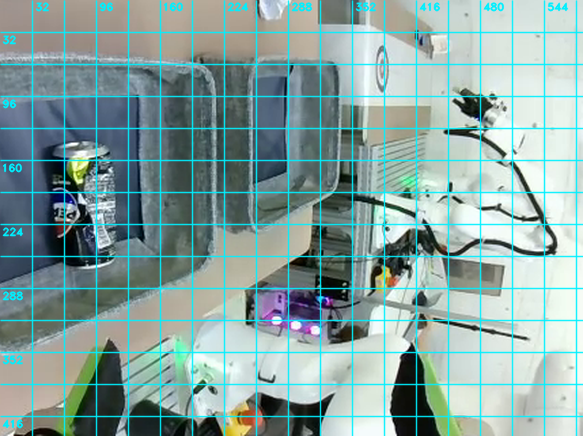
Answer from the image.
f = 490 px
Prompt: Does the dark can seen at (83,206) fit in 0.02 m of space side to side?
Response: no

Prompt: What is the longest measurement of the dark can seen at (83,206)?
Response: 0.115 m

